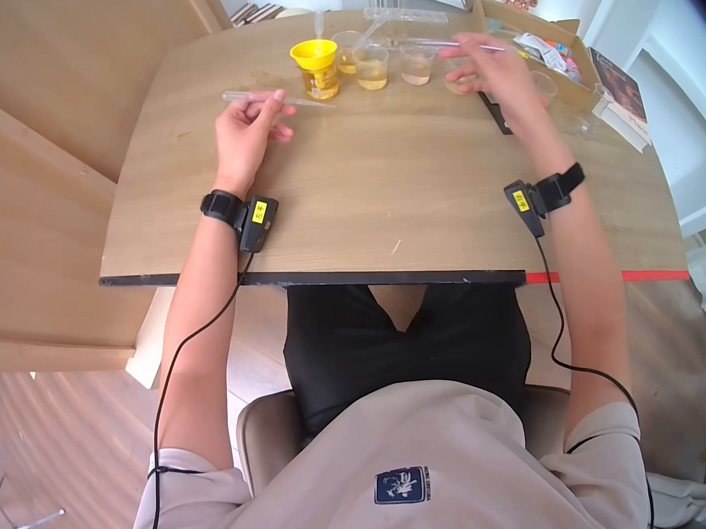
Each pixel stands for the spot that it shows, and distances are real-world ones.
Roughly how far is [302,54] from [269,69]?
0.473ft

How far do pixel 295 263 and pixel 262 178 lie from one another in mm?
139

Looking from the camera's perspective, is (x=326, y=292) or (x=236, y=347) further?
(x=236, y=347)

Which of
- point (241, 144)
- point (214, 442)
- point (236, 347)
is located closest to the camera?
point (214, 442)

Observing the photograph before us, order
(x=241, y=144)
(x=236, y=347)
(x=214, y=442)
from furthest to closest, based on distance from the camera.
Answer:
(x=236, y=347) > (x=241, y=144) > (x=214, y=442)

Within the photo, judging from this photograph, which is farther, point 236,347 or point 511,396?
point 236,347

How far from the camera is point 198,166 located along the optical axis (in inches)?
16.82

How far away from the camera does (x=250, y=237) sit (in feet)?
1.176

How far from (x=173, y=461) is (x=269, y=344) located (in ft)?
3.030

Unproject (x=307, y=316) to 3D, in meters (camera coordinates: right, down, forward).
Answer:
(-0.086, 0.102, 0.591)

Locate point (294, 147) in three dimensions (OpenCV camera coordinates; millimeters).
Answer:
(-81, -174, 431)

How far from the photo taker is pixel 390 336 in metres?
0.563

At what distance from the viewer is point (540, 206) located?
32.2cm

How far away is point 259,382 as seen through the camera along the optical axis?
1057 millimetres

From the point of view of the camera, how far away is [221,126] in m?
0.335

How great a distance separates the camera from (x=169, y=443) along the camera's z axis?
0.755 feet

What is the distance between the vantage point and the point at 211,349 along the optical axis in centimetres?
31.4

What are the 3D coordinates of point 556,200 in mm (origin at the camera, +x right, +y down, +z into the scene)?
(229, -72, 286)

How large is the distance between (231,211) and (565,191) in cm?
38.6

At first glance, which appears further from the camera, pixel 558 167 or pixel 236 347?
pixel 236 347

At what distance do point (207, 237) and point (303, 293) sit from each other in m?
0.297

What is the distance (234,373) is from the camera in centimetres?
104.2

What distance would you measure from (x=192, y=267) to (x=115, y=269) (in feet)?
0.658
